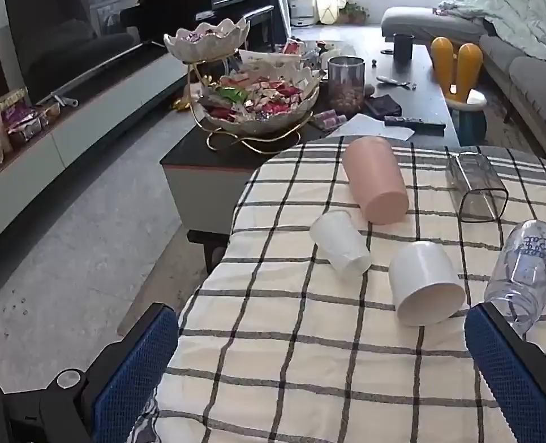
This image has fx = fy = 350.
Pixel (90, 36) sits 5.5 ft from the camera.
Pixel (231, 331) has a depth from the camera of 1.1 ft.
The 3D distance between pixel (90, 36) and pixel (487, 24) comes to 8.5 ft.
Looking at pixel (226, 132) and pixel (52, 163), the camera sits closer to pixel (226, 132).
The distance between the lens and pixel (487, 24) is 5.8 ft.
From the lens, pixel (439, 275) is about 0.9 ft away.
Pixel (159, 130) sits 6.3 ft from the camera.
